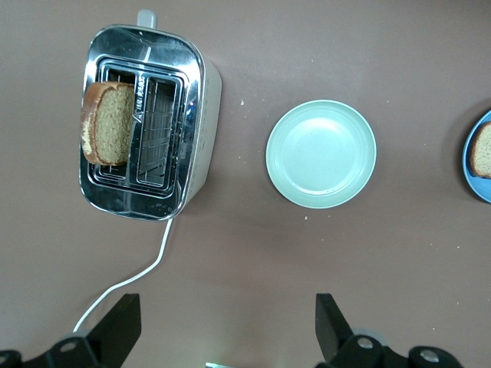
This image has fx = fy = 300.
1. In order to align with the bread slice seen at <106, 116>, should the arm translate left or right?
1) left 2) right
1
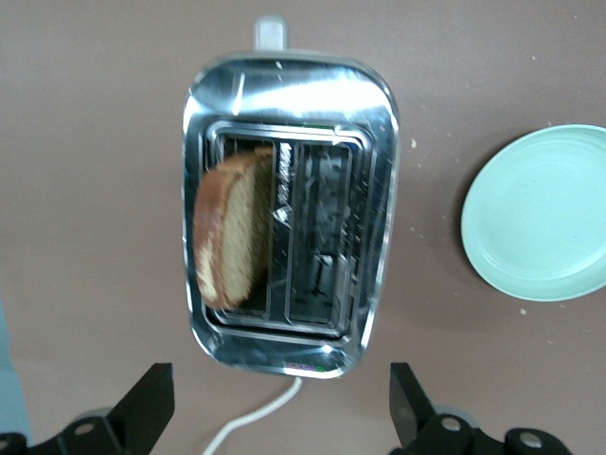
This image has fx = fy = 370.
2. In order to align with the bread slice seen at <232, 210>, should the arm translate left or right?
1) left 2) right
1
